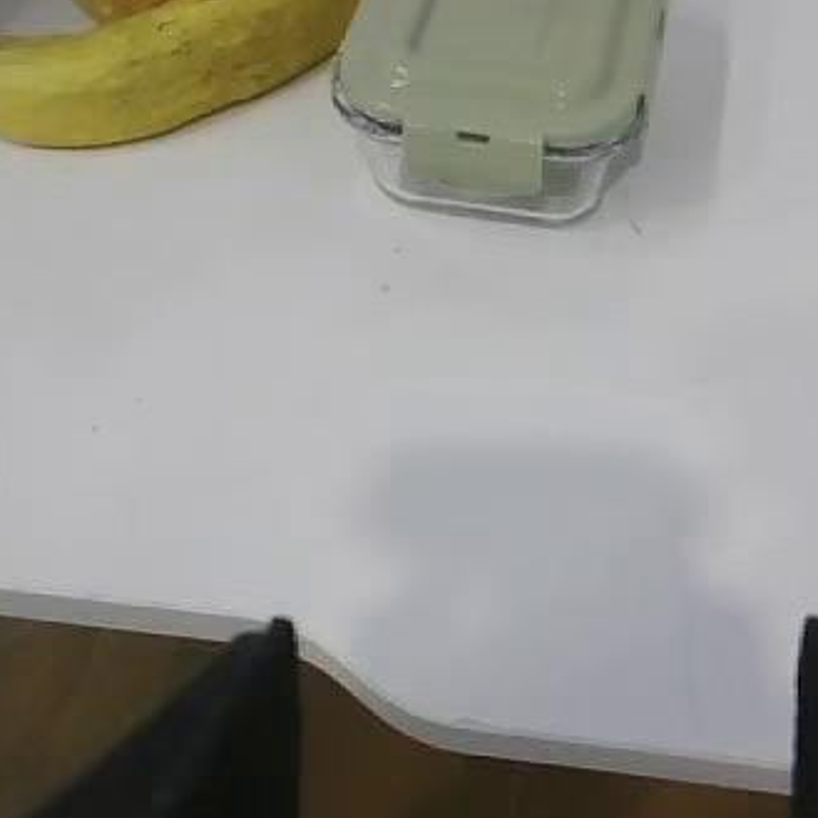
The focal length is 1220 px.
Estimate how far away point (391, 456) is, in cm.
38.2
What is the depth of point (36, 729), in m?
1.193
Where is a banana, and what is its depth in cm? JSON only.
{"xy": [150, 48], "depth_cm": 43.5}
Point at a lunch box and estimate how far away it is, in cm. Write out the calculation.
Position in the image: (508, 48)
Edges: (350, 26), (654, 74)
Apparent span = √((654 - 350)² + (74 - 26)²) = 308 px
True span ≈ 10.2 cm
Depth = focal length × true span / apparent span = 1220 × 10.2 / 308 = 40.4 cm
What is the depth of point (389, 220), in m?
0.442
